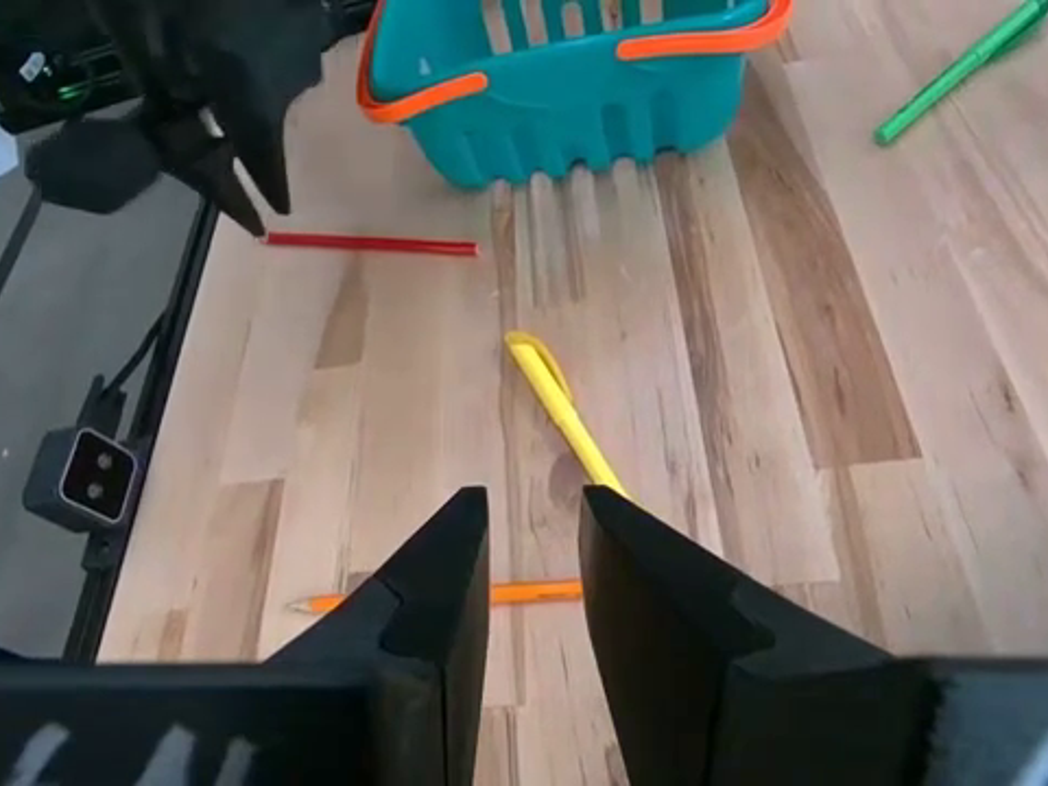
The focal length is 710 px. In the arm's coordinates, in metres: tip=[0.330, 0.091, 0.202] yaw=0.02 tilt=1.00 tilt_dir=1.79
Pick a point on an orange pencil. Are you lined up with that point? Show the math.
Orange pencil: pixel (527, 590)
Spot straight below the gripper: (662, 740)
Error right in the picture ≈ -0.050 m
Error up in the picture ≈ 0.062 m
Picture right, in the arm's axes = (cos(yaw), sin(yaw)) = (cos(0.02), sin(0.02)) = (1.000, 0.020)
Picture up, in the arm's axes = (-sin(yaw), cos(yaw)) = (-0.020, 1.000)
Move = error right × picture right + error up × picture up = -0.050 × (1.000, 0.020) + 0.062 × (-0.020, 1.000) = (-0.051, 0.061) m
New position = tip + move = (0.330, 0.091) + (-0.051, 0.061) = (0.279, 0.152) m
Distance to move = √((-0.051)² + 0.061²) = 0.080 m
Lined up (within 0.02 m)? 0.080 ≥ 0.02, so no
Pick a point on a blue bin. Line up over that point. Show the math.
Blue bin: pixel (599, 97)
Spot straight below the gripper: (662, 740)
Error right in the picture ≈ 0.017 m, ignoring height (the point only appears left of the landing spot because of the viewpoint)
Error up in the picture ≈ 0.302 m
Picture right, in the arm's axes = (cos(yaw), sin(yaw)) = (cos(0.02), sin(0.02)) = (1.000, 0.020)
Picture up, in the arm's axes = (-sin(yaw), cos(yaw)) = (-0.020, 1.000)
Move = error right × picture right + error up × picture up = 0.017 × (1.000, 0.020) + 0.302 × (-0.020, 1.000) = (0.011, 0.302) m
New position = tip + move = (0.330, 0.091) + (0.011, 0.302) = (0.341, 0.393) m
Distance to move = √(0.011² + 0.302²) = 0.302 m
Lined up to begin with (within 0.02 m)? 0.302 ≥ 0.02, so no
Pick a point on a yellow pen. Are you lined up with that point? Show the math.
Yellow pen: pixel (536, 361)
Spot straight below the gripper: (662, 740)
Error right in the picture ≈ -0.037 m
Error up in the picture ≈ 0.179 m
Picture right, in the arm's axes = (cos(yaw), sin(yaw)) = (cos(0.02), sin(0.02)) = (1.000, 0.020)
Picture up, in the arm's axes = (-sin(yaw), cos(yaw)) = (-0.020, 1.000)
Move = error right × picture right + error up × picture up = -0.037 × (1.000, 0.020) + 0.179 × (-0.020, 1.000) = (-0.041, 0.178) m
New position = tip + move = (0.330, 0.091) + (-0.041, 0.178) = (0.289, 0.269) m
Distance to move = √((-0.041)² + 0.178²) = 0.183 m
Lined up (within 0.02 m)? 0.183 ≥ 0.02, so no
